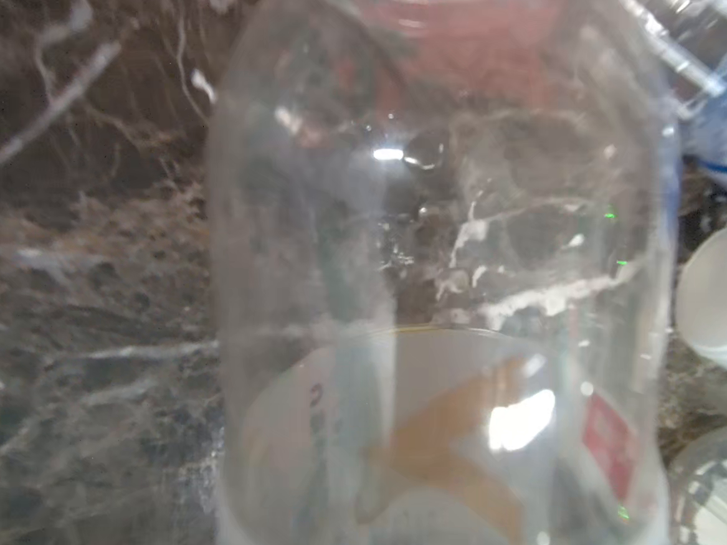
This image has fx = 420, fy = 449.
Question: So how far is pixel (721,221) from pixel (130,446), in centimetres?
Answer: 19.2 centimetres

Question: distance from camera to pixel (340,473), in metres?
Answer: 0.124 metres

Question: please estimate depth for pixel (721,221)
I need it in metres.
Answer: 0.125 metres

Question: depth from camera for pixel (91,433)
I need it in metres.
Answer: 0.126 metres

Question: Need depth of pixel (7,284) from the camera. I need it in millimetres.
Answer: 123 millimetres

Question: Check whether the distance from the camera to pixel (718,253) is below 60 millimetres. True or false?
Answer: false

